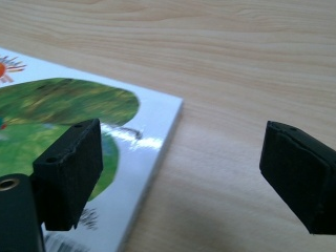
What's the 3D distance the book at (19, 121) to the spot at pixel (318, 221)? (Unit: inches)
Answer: 6.6 inches
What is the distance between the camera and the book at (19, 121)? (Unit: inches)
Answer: 5.9 inches
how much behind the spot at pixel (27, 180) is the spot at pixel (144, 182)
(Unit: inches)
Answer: 2.6 inches
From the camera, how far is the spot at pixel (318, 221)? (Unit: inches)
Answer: 2.7 inches
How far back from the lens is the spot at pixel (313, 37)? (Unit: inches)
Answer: 8.4 inches
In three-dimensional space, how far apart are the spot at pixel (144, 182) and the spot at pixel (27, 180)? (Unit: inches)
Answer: 2.9 inches
